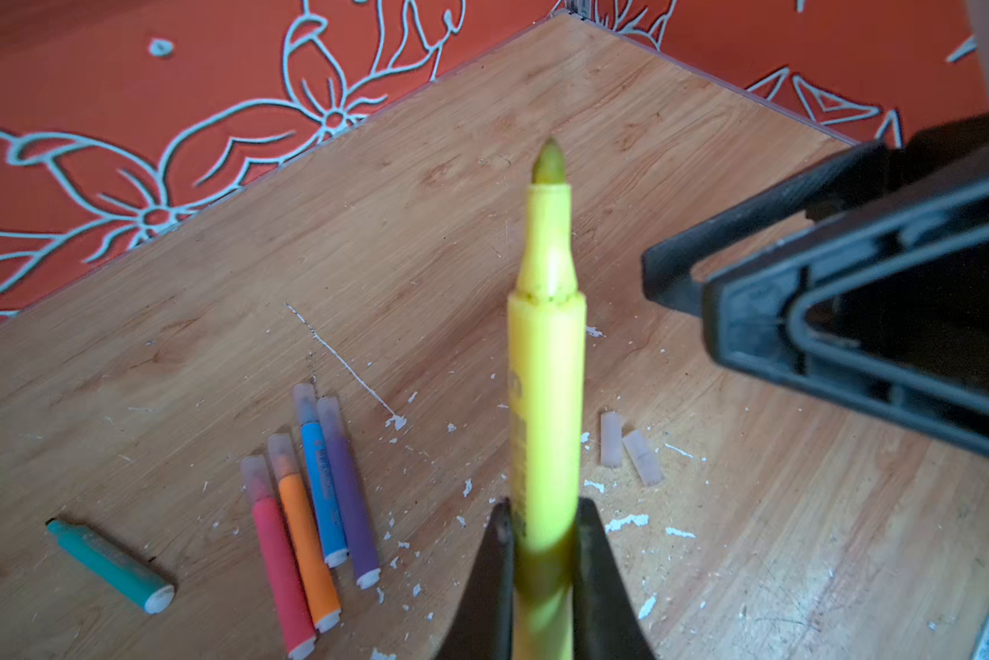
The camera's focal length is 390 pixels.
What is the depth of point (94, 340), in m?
0.37
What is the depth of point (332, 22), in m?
0.47
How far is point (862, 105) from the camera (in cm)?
48.3
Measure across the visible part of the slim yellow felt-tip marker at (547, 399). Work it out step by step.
Actual size ≈ 1.4 cm
Opposite edges: (510, 399), (582, 399)
Apparent size = 582 − 510 = 72 px
